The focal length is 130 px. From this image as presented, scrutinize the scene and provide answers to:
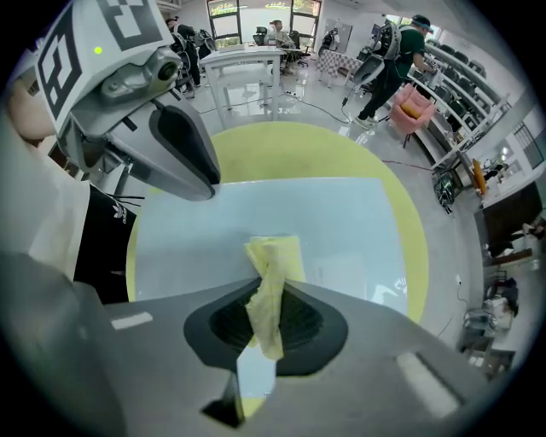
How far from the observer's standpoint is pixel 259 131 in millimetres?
243

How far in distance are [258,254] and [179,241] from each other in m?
0.082

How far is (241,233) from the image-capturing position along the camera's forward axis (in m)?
0.118

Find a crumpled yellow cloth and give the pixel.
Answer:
(274,255)

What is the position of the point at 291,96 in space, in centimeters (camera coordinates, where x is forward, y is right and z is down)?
(160.8, 34.3, -191.0)

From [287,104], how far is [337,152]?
6.352 ft

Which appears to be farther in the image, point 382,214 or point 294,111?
point 294,111

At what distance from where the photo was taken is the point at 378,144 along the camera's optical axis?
1289mm

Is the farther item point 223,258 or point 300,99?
point 300,99

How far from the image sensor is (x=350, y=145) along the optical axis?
0.236 meters

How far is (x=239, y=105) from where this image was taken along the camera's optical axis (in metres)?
1.485

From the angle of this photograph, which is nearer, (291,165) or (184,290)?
(184,290)

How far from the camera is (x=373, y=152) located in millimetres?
1226

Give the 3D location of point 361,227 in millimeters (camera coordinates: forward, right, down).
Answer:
(124, 100, 13)

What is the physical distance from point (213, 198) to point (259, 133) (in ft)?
0.634

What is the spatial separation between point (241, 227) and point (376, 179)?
7.19 inches

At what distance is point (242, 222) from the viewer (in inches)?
4.79

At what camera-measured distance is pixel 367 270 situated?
0.106m
